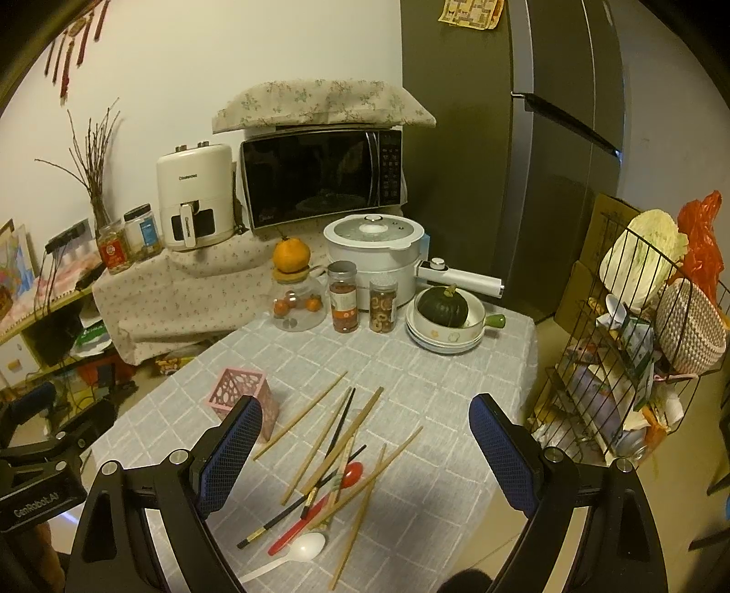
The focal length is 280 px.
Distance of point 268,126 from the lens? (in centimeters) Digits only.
51.5

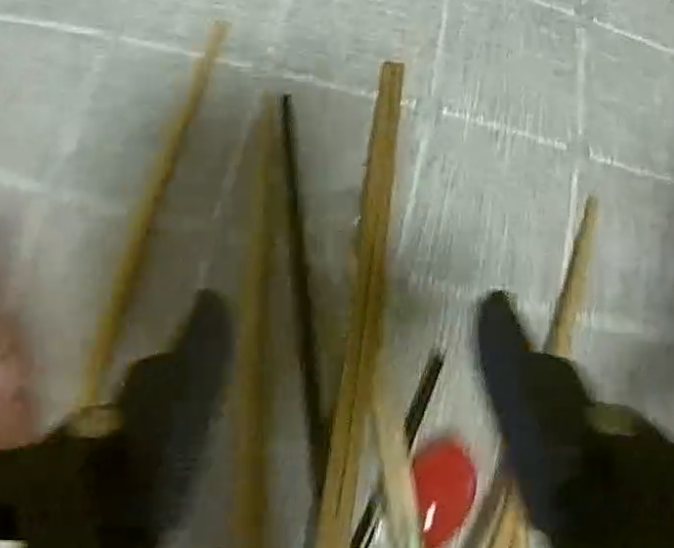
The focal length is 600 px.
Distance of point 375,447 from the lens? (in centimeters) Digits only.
21.3

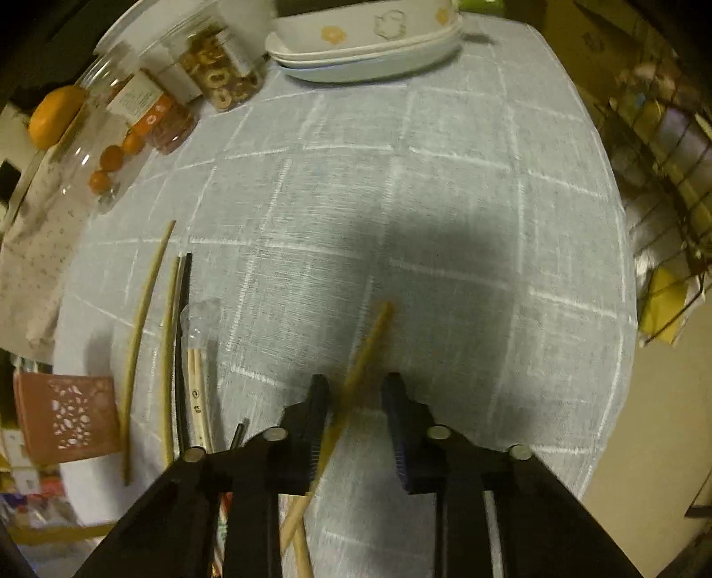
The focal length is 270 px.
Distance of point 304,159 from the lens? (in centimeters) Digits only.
14.8

